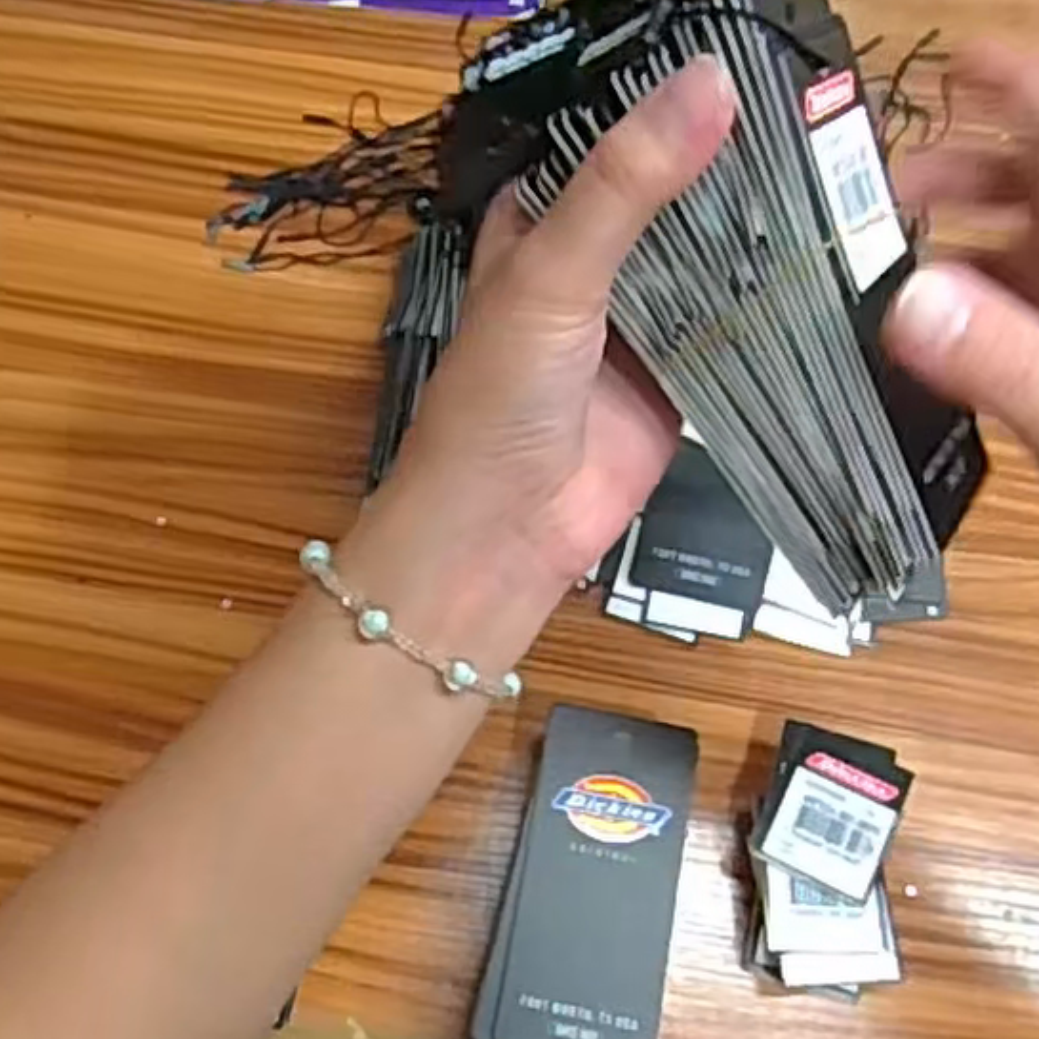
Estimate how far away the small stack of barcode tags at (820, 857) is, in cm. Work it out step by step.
Endpoints: (827, 729), (811, 990)
Physical size: about 8.8 cm
Size in pixels = sqrt((827 - 811)^2 + (990 - 729)^2) = 261 px
Focal length: about 1190 px
Depth = focal length * physical size / size in pixels = 1190 * 8.8 / 261 = 40.1 cm
